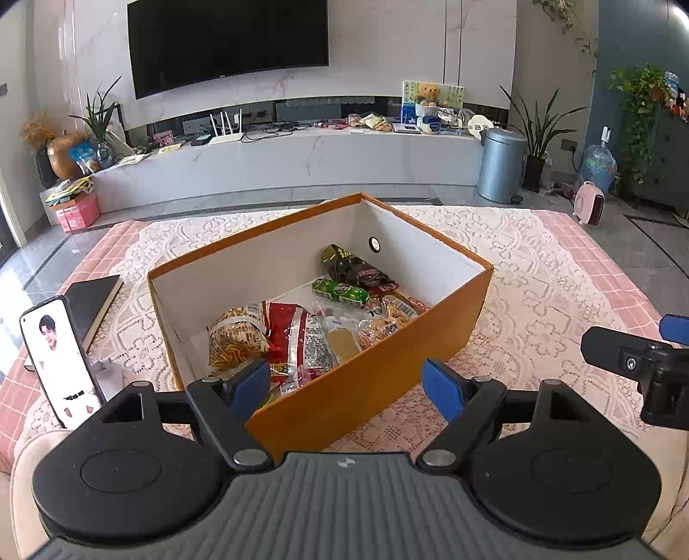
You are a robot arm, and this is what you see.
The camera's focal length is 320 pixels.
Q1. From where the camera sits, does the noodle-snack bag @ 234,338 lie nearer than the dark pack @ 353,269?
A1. Yes.

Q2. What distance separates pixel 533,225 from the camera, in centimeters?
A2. 60.7 cm.

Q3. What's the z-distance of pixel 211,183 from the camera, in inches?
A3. 68.2 in.

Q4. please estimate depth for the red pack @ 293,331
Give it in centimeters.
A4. 34.8 cm.

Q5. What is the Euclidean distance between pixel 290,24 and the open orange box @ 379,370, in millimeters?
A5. 1859 mm.

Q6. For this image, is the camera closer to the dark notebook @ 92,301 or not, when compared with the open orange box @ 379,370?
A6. No.

